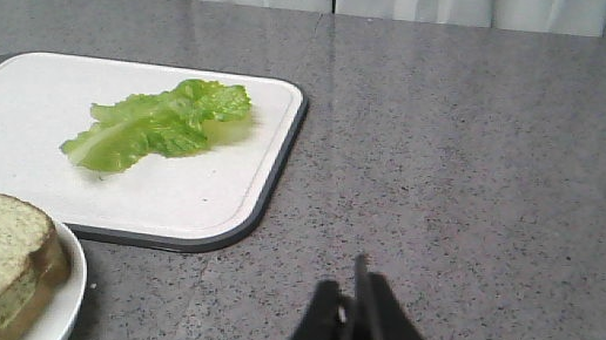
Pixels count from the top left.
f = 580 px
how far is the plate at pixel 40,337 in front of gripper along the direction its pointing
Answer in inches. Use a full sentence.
The approach depth from the fingertips to the plate at pixel 40,337 is about 6.4 inches.

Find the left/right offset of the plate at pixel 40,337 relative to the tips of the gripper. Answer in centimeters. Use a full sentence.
The lateral offset of the plate at pixel 40,337 from the gripper fingertips is 16.7 centimeters left.

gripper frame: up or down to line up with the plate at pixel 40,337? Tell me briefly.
It's down.

